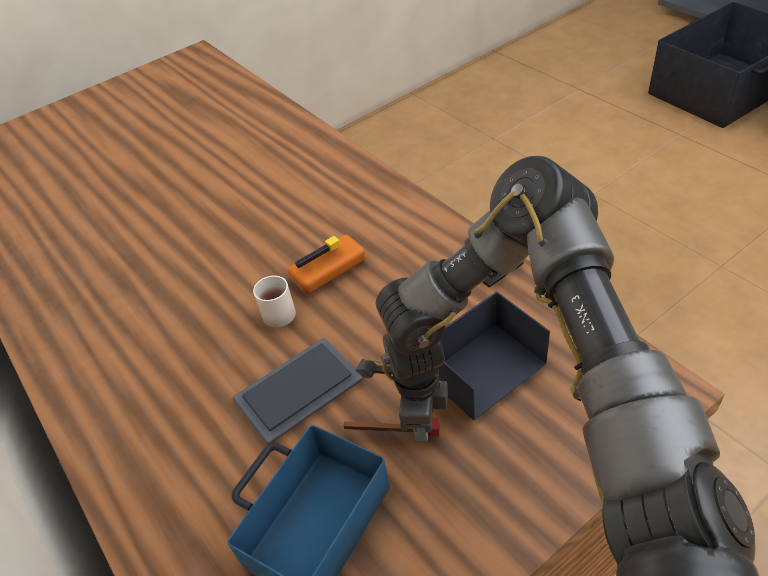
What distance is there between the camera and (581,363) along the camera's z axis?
2.302 feet

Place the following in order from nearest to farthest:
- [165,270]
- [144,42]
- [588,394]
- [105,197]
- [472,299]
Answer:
1. [588,394]
2. [472,299]
3. [165,270]
4. [105,197]
5. [144,42]

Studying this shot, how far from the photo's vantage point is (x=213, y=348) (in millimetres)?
1329

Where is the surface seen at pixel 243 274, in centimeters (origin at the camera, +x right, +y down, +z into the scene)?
(-30.7, -2.9, 146.7)

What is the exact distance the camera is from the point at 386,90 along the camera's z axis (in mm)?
3465

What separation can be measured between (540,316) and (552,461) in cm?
31.0

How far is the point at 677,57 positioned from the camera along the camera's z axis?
3088 mm

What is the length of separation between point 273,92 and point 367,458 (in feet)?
4.28

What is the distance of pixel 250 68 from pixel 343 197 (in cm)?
156.5

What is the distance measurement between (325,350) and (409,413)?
12.34 inches

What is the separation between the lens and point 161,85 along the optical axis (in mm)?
2098

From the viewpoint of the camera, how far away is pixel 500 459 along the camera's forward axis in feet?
3.61

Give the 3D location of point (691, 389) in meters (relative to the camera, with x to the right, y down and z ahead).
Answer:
(0.527, 0.174, 1.153)

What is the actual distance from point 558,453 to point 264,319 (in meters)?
0.61

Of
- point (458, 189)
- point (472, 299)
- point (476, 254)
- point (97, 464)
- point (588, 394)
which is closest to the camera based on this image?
point (588, 394)

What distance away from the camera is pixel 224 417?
1214 millimetres

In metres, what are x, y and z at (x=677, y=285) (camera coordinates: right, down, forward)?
(1.073, -0.009, 2.457)

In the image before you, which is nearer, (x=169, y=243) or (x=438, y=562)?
(x=438, y=562)

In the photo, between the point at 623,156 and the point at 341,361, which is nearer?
the point at 341,361

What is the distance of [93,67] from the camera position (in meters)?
2.51

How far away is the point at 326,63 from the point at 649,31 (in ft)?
6.22

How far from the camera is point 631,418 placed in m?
0.60

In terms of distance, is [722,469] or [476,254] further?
[722,469]
